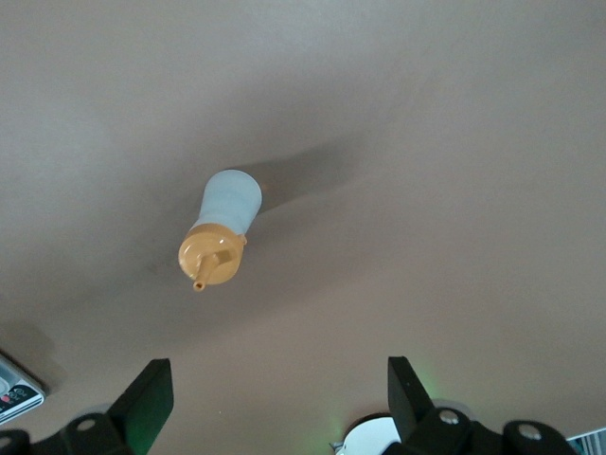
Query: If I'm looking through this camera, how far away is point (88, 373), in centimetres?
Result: 58.5 cm
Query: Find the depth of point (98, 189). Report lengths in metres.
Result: 0.453 m
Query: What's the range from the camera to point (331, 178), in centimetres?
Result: 45.9 cm
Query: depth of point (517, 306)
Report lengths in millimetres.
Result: 559 mm
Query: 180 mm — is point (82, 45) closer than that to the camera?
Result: no
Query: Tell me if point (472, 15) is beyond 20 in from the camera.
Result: no
